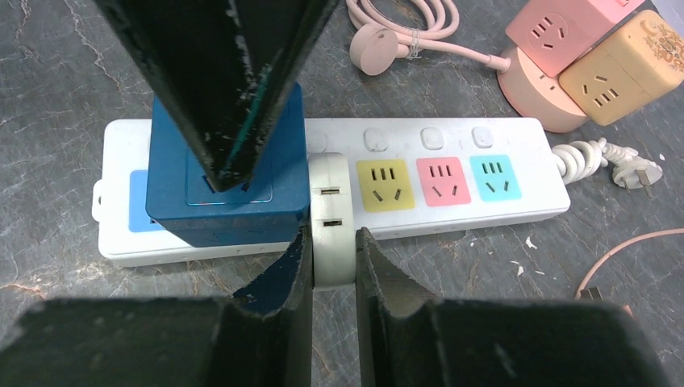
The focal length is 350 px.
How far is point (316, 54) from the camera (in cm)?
27.8
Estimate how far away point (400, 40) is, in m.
0.28
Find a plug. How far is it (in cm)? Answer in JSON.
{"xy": [537, 98], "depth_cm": 29.0}
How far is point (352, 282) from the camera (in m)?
0.13
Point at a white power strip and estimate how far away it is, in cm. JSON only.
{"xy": [393, 148], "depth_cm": 22.9}
